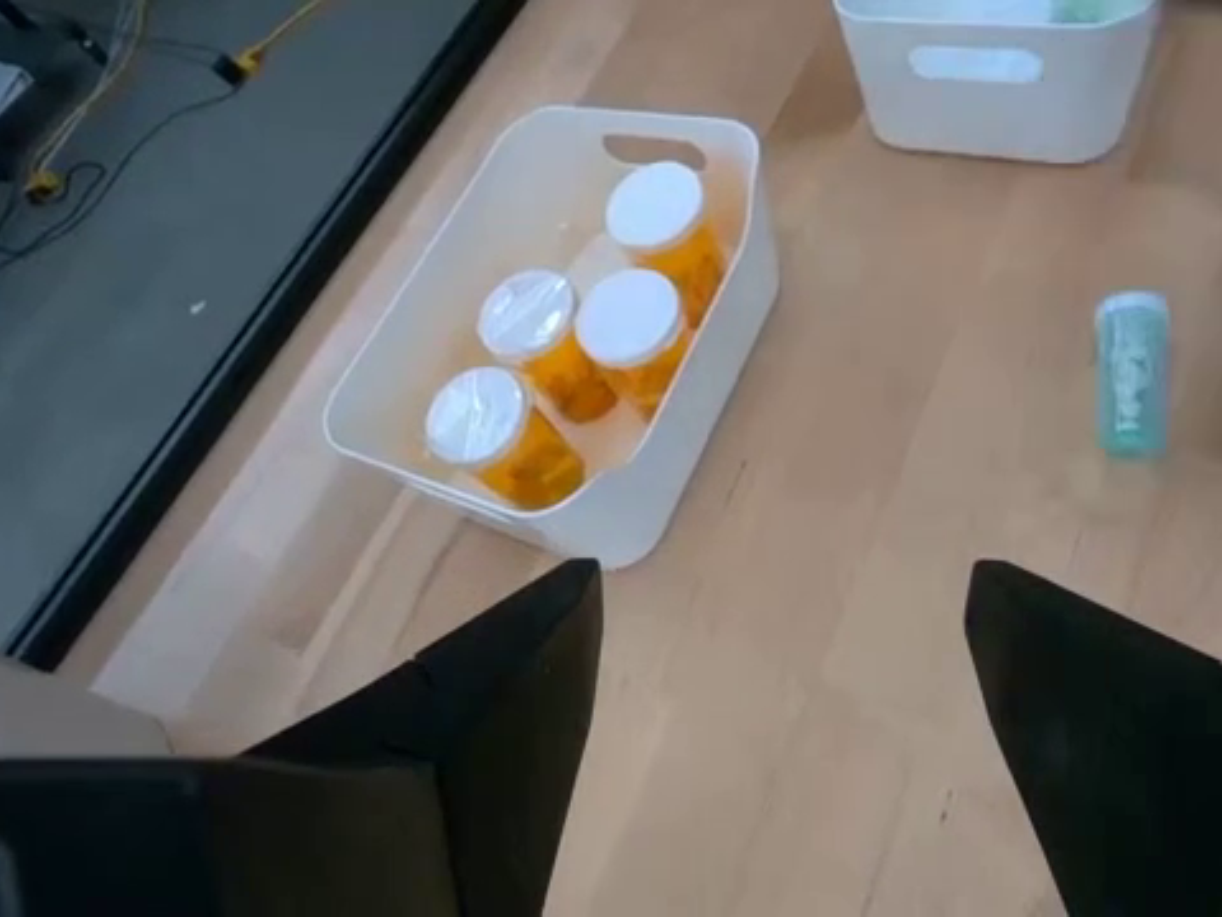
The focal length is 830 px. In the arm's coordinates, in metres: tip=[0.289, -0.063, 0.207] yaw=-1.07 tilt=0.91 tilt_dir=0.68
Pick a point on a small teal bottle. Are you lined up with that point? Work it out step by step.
Small teal bottle: at (1131, 317)
Going straight down, the gripper lands at: (878, 833)
Offset right in the picture ≈ 0.123 m
Offset up in the picture ≈ 0.183 m
Picture right, in the arm's axes = (cos(yaw), sin(yaw)) = (cos(-1.07), sin(-1.07)) = (0.480, -0.877)
Picture up, in the arm's axes = (-sin(yaw), cos(yaw)) = (0.877, 0.480)
Move = offset right × picture right + offset up × picture up = 0.123 × (0.480, -0.877) + 0.183 × (0.877, 0.480) = (0.220, -0.020) m
New position = tip + move = (0.289, -0.063) + (0.220, -0.020) = (0.509, -0.083) m
Length of the move = √(0.220² + (-0.020)²) = 0.221 m
Lined up (within 0.02 m)? 0.221 ≥ 0.02, so no
